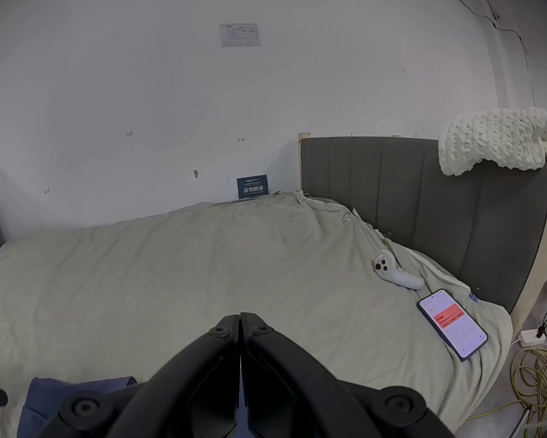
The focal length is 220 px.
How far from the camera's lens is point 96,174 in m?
0.94

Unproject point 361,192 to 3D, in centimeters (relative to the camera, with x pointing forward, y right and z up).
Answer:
(71.8, 30.1, 9.1)

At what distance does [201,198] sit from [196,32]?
0.97 metres

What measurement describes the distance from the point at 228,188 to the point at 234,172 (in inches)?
3.80

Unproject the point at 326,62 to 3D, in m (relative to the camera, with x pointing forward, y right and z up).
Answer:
(1.155, 0.369, 0.982)

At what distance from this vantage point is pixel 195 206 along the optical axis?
1120mm

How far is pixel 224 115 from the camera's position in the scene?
1089mm

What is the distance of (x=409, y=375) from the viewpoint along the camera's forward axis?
0.24 metres

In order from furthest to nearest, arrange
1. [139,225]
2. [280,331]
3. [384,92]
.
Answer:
[384,92]
[139,225]
[280,331]

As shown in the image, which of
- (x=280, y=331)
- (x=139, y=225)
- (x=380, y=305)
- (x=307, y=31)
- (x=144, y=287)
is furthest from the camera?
(x=307, y=31)

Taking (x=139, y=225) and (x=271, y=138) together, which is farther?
(x=271, y=138)

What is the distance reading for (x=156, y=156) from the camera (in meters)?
1.03

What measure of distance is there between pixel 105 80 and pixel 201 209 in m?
0.93

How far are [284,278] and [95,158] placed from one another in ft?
3.86

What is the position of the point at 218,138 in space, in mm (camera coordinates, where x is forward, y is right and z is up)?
(1118, -287, 438)

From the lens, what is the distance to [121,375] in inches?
9.48

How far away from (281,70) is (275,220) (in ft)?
2.98

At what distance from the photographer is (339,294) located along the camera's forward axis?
43.0 cm

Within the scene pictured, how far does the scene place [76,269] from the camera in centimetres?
51.2

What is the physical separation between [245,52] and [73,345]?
142.8cm

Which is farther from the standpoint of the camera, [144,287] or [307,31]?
[307,31]

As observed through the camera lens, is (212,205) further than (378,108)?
No

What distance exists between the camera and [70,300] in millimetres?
377
